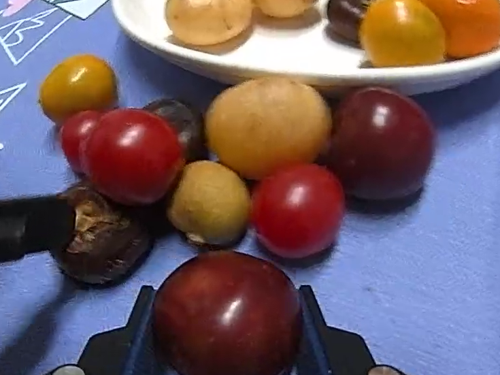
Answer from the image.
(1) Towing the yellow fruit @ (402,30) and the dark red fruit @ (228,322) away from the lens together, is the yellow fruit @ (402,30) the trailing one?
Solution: no
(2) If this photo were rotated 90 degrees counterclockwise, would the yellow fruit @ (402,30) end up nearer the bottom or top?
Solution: top
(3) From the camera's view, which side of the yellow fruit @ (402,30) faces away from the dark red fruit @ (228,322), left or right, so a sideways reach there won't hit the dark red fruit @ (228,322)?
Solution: right
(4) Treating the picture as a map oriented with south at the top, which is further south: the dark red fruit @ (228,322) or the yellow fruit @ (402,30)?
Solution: the yellow fruit
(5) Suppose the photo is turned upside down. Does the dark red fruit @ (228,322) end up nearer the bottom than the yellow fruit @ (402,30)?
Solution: no
